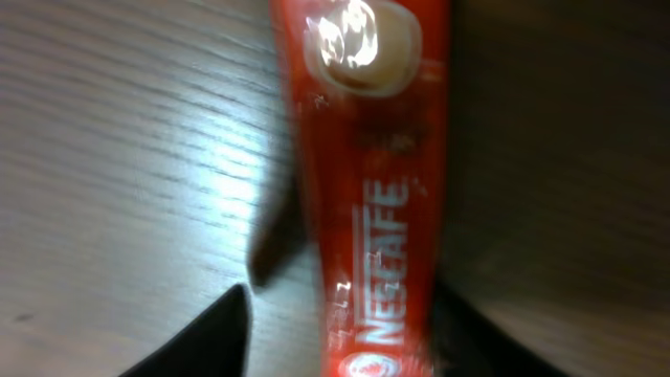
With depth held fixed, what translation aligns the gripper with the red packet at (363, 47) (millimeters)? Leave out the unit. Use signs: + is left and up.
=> [-6, 69]
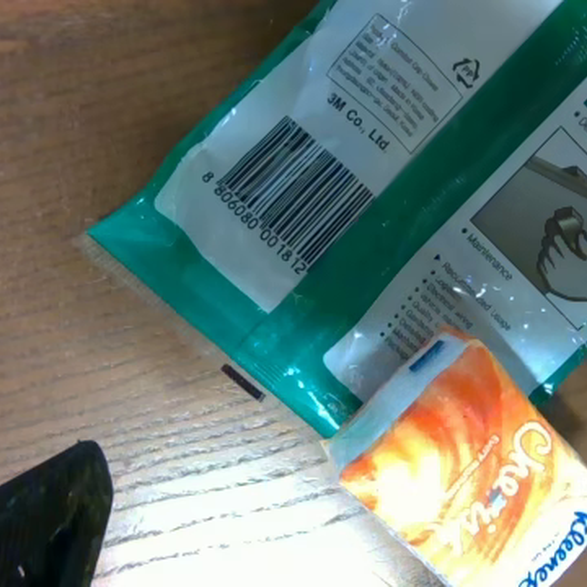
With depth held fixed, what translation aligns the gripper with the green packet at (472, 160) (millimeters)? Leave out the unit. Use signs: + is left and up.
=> [-30, 42]
